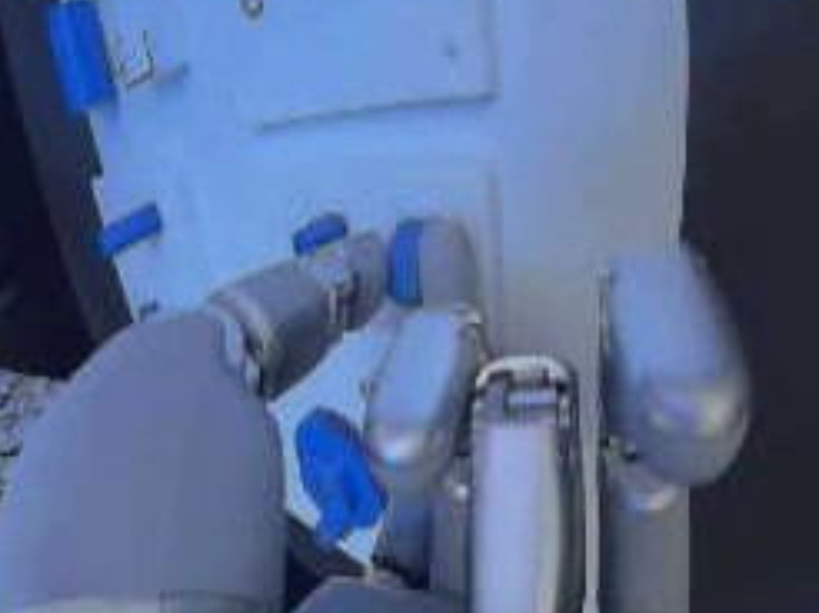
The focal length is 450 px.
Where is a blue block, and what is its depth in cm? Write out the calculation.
Pixel: (74, 24)
Edges: (68, 1), (92, 105)
Span in the image = sqrt((92 - 68)**2 + (105 - 1)**2) = 107 px
Actual span ~ 6.0 cm
Depth = focal length * actual span / span in the image = 450 * 6.0 / 107 = 25.2 cm
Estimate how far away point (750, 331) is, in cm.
9.6
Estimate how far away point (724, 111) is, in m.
0.08
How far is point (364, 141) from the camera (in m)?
0.15
